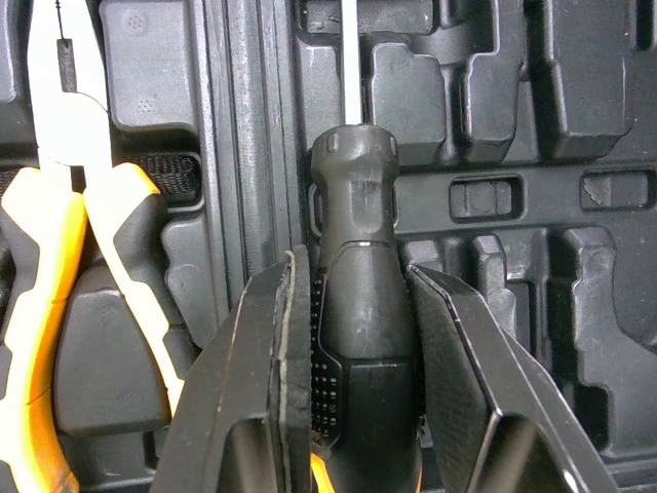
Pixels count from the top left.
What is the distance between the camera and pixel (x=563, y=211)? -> approx. 12.8 cm
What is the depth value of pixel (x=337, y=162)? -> approx. 8.6 cm
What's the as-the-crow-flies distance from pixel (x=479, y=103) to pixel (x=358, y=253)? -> approx. 6.1 cm
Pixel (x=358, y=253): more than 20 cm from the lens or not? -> no
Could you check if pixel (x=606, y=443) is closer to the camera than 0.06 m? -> no
